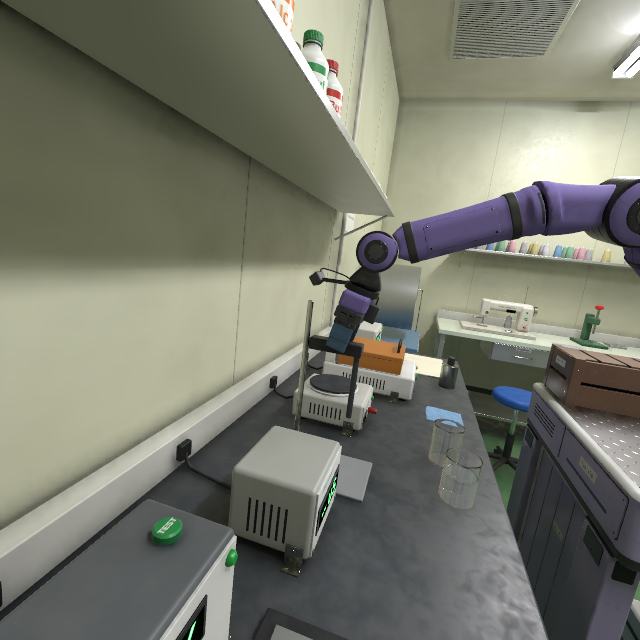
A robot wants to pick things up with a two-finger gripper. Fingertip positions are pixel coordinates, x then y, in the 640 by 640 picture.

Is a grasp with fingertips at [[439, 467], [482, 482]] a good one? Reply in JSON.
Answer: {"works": true}

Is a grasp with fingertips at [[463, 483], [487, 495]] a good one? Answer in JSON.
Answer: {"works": false, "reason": "finger_hits_object"}

